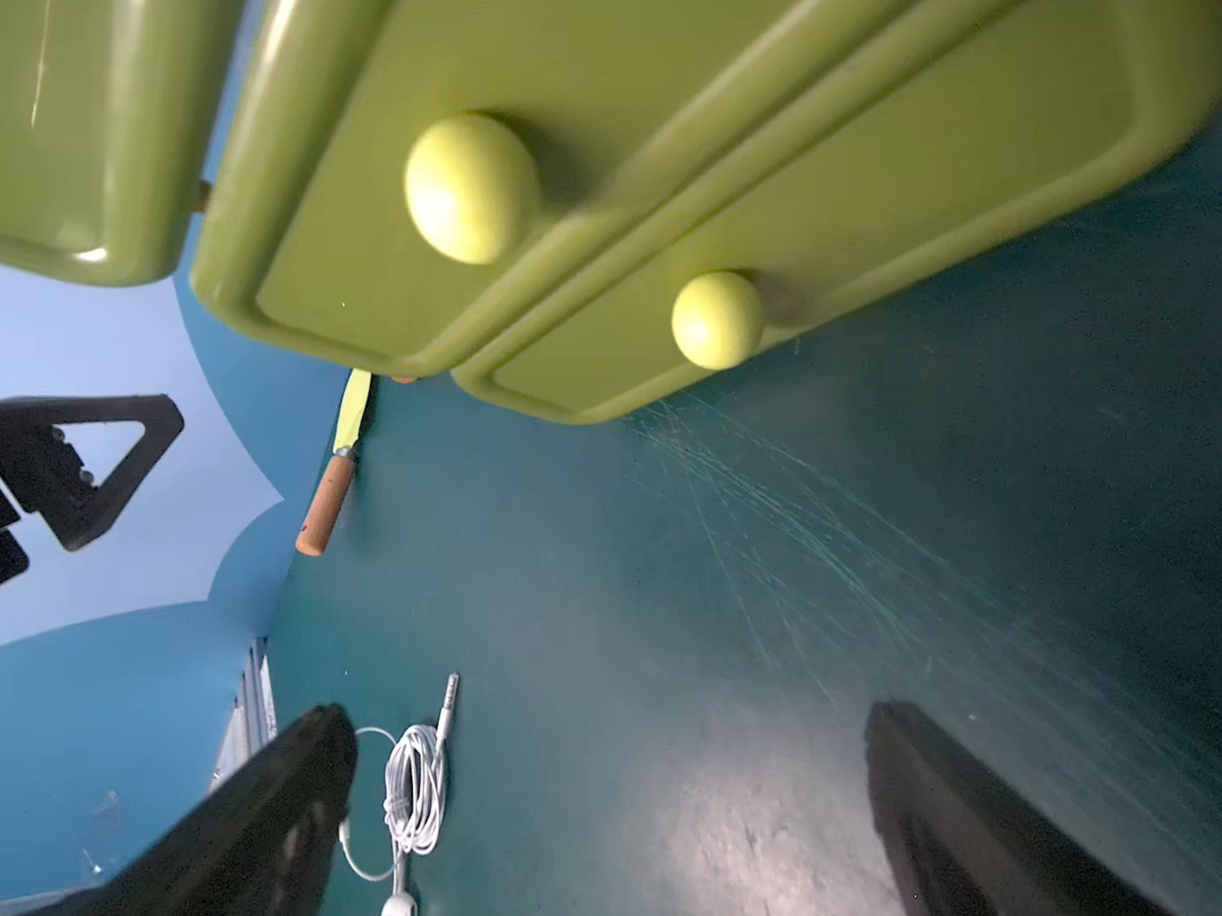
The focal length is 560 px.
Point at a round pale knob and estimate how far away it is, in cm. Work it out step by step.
Pixel: (469, 165)
Endpoints: (410, 155), (530, 220)
Span in the image = sqrt((530 - 410)^2 + (220 - 155)^2) = 136 px
True span ≈ 2.3 cm
Depth = focal length * true span / span in the image = 560 * 2.3 / 136 = 9.5 cm
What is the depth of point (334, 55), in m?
0.092
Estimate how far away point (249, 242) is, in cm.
12.8
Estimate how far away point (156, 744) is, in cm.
63.7
